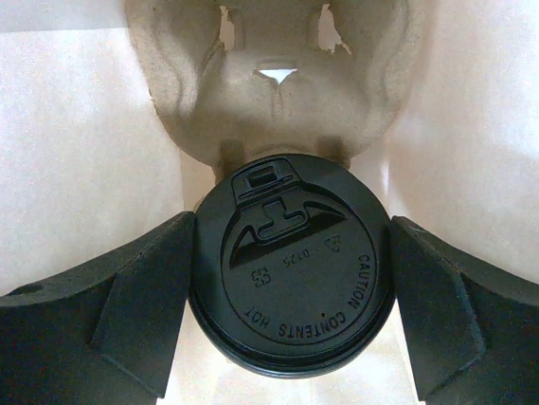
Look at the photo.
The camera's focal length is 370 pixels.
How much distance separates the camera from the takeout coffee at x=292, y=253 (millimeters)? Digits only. 129
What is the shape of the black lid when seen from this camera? The black lid is round.
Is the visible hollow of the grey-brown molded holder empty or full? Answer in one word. Empty
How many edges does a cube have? A cube has twelve edges.
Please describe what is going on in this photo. Two dark gripper fingers are on either side of a black lid with raised lettering that warns of hot contents. Behind it is a grey-brown molded holder with a few openings in it. The surface around them is pale and mostly bare.
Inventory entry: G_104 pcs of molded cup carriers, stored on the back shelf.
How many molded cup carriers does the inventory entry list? The entry lists G_104 pcs of molded cup carriers.
